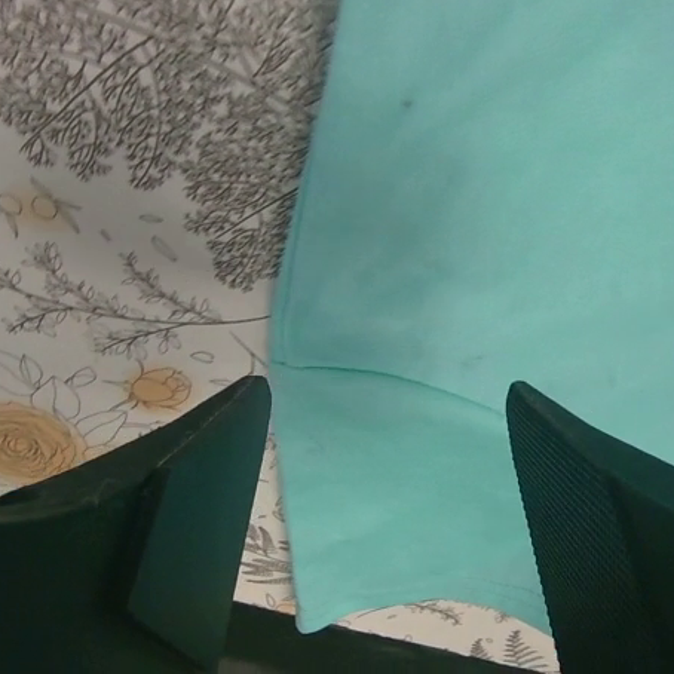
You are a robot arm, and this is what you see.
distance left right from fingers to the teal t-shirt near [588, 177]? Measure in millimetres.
60 millimetres right, more or less.
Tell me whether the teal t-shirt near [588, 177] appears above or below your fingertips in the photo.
The teal t-shirt near [588, 177] appears above the fingertips in the photo.
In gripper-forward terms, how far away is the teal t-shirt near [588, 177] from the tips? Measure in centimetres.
6.0 centimetres ahead.
